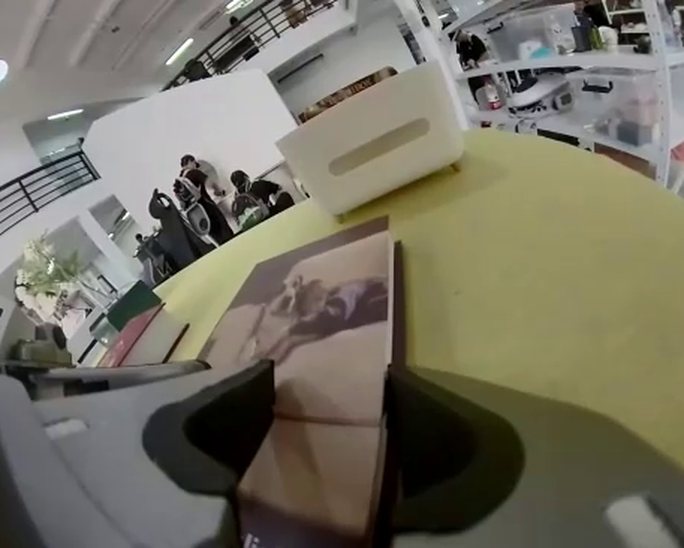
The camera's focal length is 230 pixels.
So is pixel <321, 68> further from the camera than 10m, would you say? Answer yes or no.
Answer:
no
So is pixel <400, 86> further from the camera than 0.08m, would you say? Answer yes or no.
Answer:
yes
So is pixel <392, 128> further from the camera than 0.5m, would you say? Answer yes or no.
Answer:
no
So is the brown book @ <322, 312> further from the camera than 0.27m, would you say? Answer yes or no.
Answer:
no
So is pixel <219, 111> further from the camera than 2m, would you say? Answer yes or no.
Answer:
yes
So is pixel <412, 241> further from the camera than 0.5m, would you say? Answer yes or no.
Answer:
no
